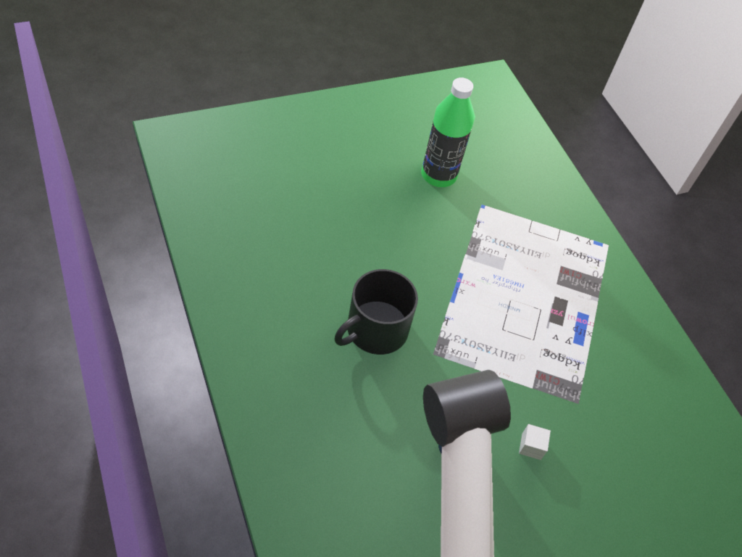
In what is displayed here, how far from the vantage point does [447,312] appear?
116.0 centimetres

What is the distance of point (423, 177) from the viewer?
1.306 m

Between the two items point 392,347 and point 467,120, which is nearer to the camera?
point 392,347

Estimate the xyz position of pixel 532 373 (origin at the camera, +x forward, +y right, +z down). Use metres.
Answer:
(1.117, 0.226, 0.133)

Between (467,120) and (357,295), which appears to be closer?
(357,295)

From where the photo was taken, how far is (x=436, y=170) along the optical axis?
127.1cm

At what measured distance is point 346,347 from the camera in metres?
1.108

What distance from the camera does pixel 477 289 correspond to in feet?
3.903

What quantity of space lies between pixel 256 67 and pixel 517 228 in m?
1.407

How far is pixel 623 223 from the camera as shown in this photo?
87.62 inches

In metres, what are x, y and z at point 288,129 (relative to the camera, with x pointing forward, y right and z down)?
(1.336, -0.139, -0.249)

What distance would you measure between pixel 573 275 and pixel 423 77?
474 mm

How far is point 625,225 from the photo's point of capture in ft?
7.290

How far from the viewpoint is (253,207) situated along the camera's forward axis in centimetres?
123.2

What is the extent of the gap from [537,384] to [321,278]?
34.2 centimetres

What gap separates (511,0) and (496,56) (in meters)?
0.316

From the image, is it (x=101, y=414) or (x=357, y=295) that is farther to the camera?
(x=357, y=295)

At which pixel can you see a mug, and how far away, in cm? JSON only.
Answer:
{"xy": [380, 304], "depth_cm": 115.0}
